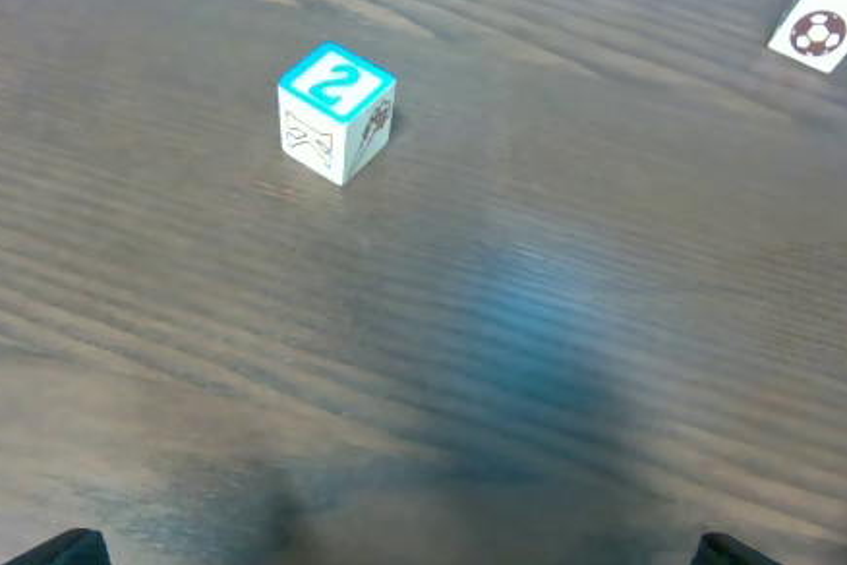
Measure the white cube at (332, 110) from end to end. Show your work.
Real size ~ 4.3 cm
Edges: (281, 80), (386, 142)
Apparent size = sqrt((386 - 281)**2 + (142 - 80)**2) = 122 px
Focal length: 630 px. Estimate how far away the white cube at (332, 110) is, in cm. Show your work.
Distance = focal length * real size / apparent size = 630 * 4.3 / 122 = 22.2 cm
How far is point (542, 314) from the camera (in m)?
0.212
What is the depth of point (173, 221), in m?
0.215
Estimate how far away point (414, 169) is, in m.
0.236
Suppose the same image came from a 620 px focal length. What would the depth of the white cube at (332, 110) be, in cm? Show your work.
Distance = focal length * real size / apparent size = 620 * 4.3 / 122 = 21.9 cm
